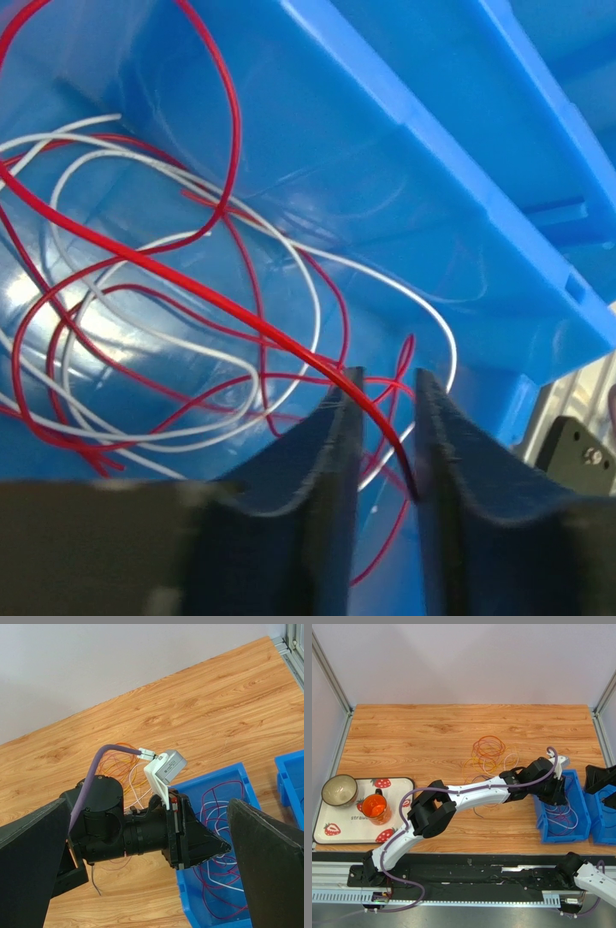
So if I just push forward from here, do I pass within 2 centimeters of the blue bin at pixel 376,141?
Answer:
no
What is the distance between the camera and the blue bin at pixel 376,141? Tell me briefly.
Answer:
Approximately 15.8 centimeters.
